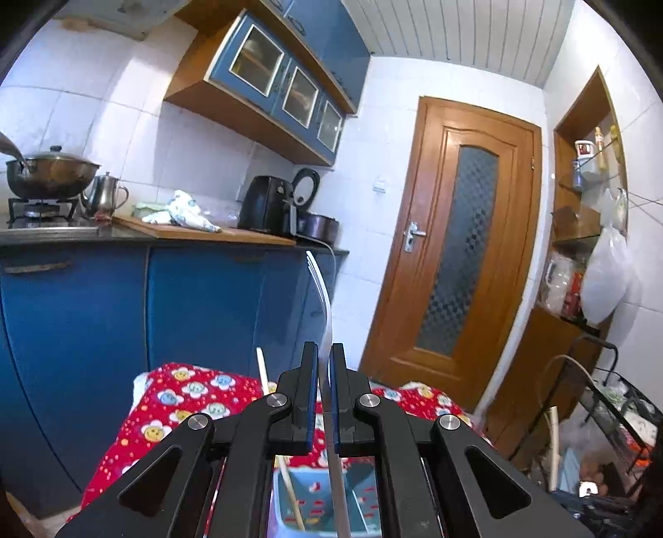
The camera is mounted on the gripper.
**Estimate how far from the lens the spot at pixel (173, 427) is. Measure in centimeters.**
Maybe 24.8 centimeters.

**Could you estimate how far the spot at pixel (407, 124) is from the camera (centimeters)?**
Maybe 135.8 centimeters.

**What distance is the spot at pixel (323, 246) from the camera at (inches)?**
53.0 inches, roughly.

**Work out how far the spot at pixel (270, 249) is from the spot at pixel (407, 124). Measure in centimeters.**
Close to 123.7 centimeters.

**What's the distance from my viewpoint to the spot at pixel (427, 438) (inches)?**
The spot at pixel (427, 438) sits about 2.5 inches away.

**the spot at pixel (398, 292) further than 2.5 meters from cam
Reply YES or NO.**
NO

